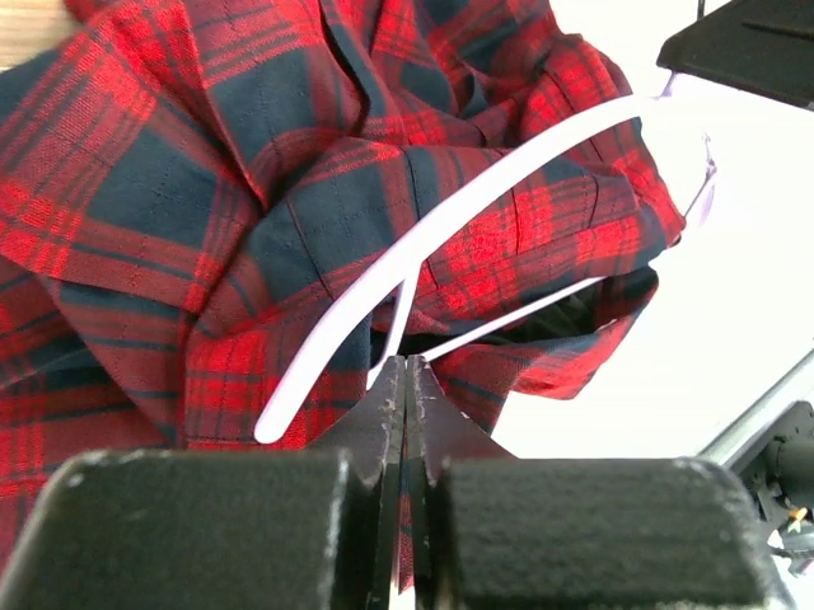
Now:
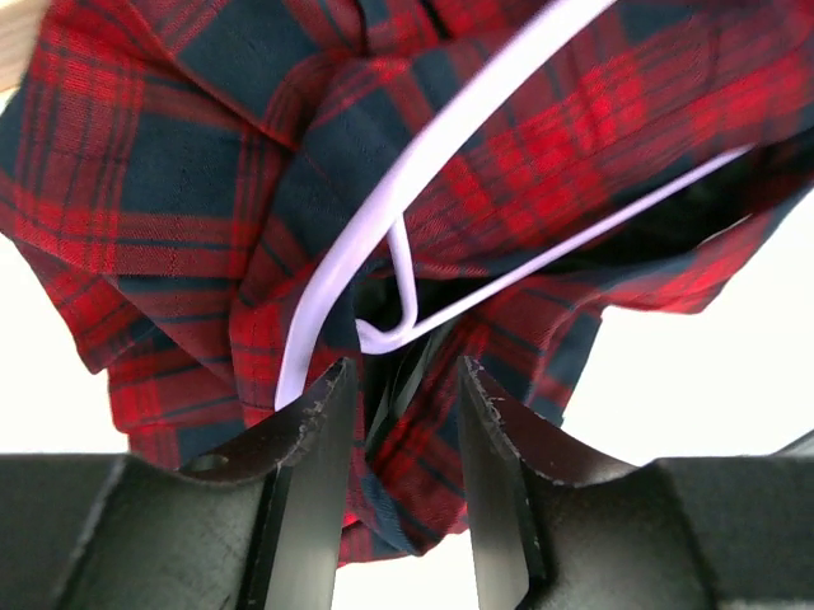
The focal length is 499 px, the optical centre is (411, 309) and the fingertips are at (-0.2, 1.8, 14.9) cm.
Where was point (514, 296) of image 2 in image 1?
[468, 356]
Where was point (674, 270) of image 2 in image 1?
[580, 348]
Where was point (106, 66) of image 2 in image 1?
[134, 74]
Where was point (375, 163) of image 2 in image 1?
[349, 227]
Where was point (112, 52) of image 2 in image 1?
[141, 65]
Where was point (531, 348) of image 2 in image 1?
[493, 398]
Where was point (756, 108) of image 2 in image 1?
[612, 246]
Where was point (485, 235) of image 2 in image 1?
[428, 307]
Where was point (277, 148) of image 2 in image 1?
[250, 197]
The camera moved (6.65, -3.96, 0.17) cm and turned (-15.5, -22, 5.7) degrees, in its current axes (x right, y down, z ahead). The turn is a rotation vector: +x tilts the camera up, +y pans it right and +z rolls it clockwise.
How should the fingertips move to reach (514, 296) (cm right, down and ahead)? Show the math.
Match in image 1: (468, 356)
Lens distortion: small
With the camera's turn undone = (468, 356) rotated by (15.5, 22, -5.7) degrees = (683, 198)
Shift in x = 683 - 514 = 169 px
Pixels from centre = 683 - 411 = 272 px
Depth = (focal length * move right - pixels from centre * move ahead) / shift = (499 * 6.65 - 272 * 0.17) / 169 = (3318.35 - 46.24) / 169 = 3272.11 / 169 = 19.4 cm
Right of the camera = (x - centre x) * depth / focal length = (514 - 411) * 19.4 / 499 = 4.0 cm
Down from the camera = (y - centre y) * depth / focal length = (296 - 309) * 19.4 / 499 = -0.5 cm
Offset = (right, down, depth) - fingertips = (4.0, -0.5, 19.4) - (-0.2, 1.8, 14.9) = (4.2, -2.3, 4.5) cm
Would the fingertips close on that exact spot? no
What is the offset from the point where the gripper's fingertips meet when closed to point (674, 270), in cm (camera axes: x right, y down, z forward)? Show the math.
Match in image 1: (580, 348)
Lens distortion: small
With the camera's turn undone = (580, 348) rotated by (15.5, 22, -5.7) degrees = (846, 169)
Shift in x = 846 - 674 = 172 px
Pixels from centre = 846 - 411 = 435 px
Depth = (focal length * move right - pixels from centre * move ahead) / shift = (499 * 6.65 - 435 * 0.17) / 172 = (3318.35 - 73.95) / 172 = 3244.4 / 172 = 18.9 cm
Right of the camera = (x - centre x) * depth / focal length = (674 - 411) * 18.9 / 499 = 10.0 cm
Down from the camera = (y - centre y) * depth / focal length = (270 - 309) * 18.9 / 499 = -1.5 cm
Offset = (right, down, depth) - fingertips = (10.0, -1.5, 18.9) - (-0.2, 1.8, 14.9) = (10.2, -3.3, 4.0) cm
Would the fingertips close on that exact spot? no
